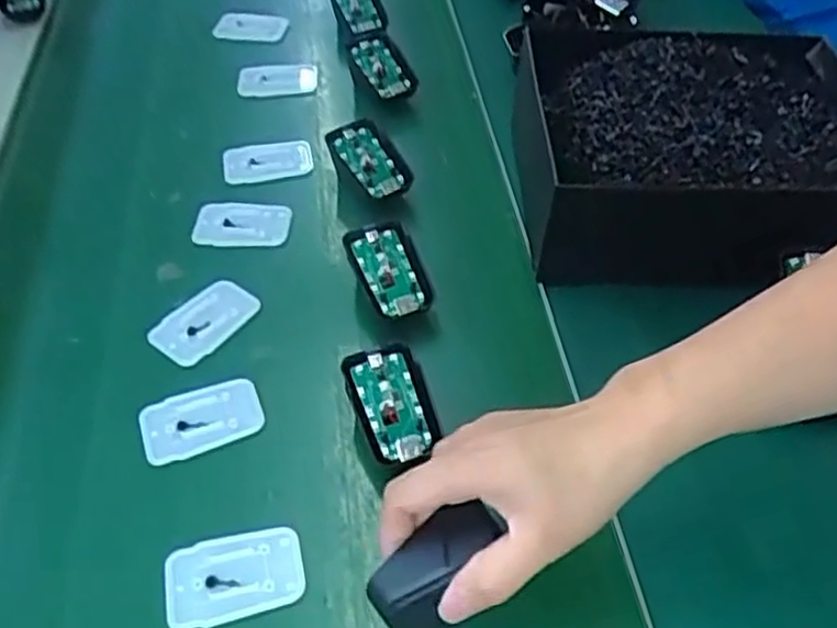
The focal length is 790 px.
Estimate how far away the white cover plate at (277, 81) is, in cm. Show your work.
Opposite edges: (237, 83), (318, 79)
True size ≈ 7.4 cm
Size in the image = sqrt((318 - 237)^2 + (83 - 79)^2) = 81 px
Depth = focal length * true size / size in the image = 790 * 7.4 / 81 = 72.2 cm
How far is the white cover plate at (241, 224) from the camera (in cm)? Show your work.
Opposite edges: (193, 225), (290, 224)
True size ≈ 7.3 cm
Size in the image = sqrt((290 - 193)^2 + (225 - 224)^2) = 97 px
Depth = focal length * true size / size in the image = 790 * 7.3 / 97 = 59.5 cm
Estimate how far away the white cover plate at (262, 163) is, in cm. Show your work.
Opposite edges: (222, 168), (313, 158)
True size ≈ 7.4 cm
Size in the image = sqrt((313 - 222)^2 + (168 - 158)^2) = 92 px
Depth = focal length * true size / size in the image = 790 * 7.4 / 92 = 63.5 cm
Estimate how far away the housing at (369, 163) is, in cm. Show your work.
Opposite edges: (340, 126), (402, 193)
True size ≈ 7.0 cm
Size in the image = sqrt((402 - 340)^2 + (193 - 126)^2) = 91 px
Depth = focal length * true size / size in the image = 790 * 7.0 / 91 = 60.8 cm
